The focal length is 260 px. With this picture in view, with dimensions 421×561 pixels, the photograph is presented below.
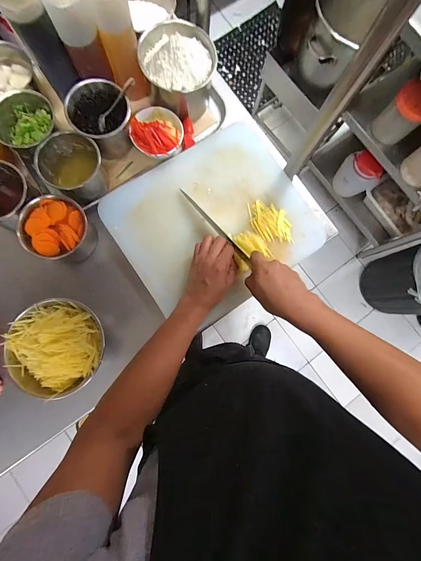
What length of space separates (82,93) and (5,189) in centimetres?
24.9

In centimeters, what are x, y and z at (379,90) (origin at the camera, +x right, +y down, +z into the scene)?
(70.9, -79.4, 108.9)

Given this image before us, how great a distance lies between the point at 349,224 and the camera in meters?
1.466

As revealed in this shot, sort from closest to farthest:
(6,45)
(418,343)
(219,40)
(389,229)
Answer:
(6,45)
(389,229)
(418,343)
(219,40)

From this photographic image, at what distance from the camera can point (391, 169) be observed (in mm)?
1032

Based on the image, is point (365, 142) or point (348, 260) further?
point (348, 260)

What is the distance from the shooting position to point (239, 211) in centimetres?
57.1

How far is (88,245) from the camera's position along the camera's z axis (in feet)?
1.836

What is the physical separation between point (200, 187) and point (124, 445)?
19.11 inches

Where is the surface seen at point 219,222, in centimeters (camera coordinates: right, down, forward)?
(2.0, -12.6, 56.9)

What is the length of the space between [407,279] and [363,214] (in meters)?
0.388

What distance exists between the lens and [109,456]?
0.295 metres

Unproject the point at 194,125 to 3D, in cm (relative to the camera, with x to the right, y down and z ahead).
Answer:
(-3.9, -37.5, 62.7)

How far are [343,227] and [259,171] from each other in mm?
1162

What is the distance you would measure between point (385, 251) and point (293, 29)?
1.078 metres

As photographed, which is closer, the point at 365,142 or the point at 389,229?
the point at 365,142

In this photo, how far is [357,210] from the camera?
4.506ft

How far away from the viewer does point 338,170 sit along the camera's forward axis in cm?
133.2

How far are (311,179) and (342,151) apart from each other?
0.259 m

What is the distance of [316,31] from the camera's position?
971mm

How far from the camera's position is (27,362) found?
464 mm

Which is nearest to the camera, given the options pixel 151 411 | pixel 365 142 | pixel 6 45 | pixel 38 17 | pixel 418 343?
pixel 151 411
